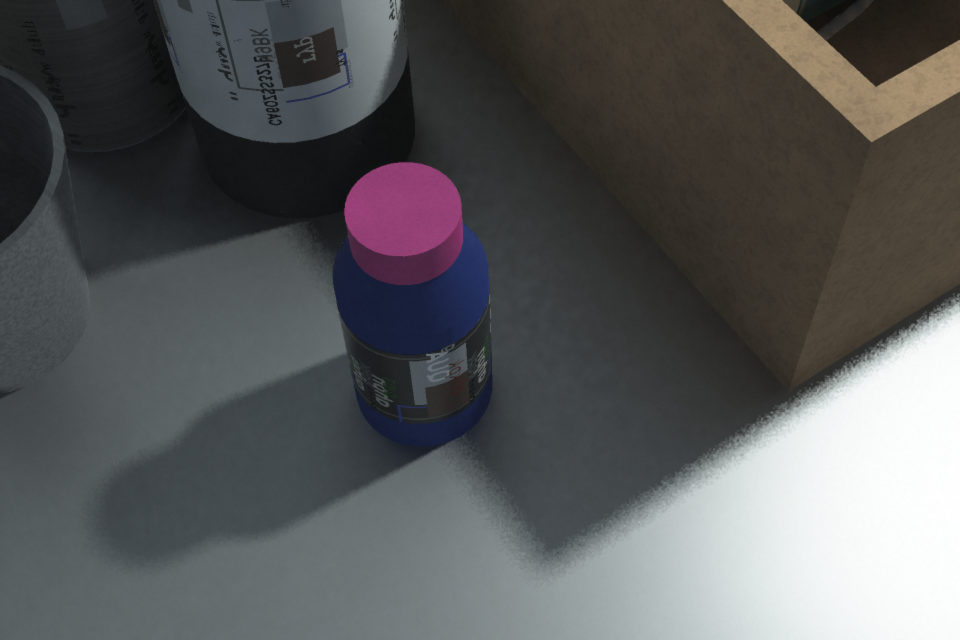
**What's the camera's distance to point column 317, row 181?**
0.45 m.

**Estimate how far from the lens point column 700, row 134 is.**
0.40 m.

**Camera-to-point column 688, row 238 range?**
0.44 m.

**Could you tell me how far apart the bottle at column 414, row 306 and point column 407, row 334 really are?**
0.01 m.

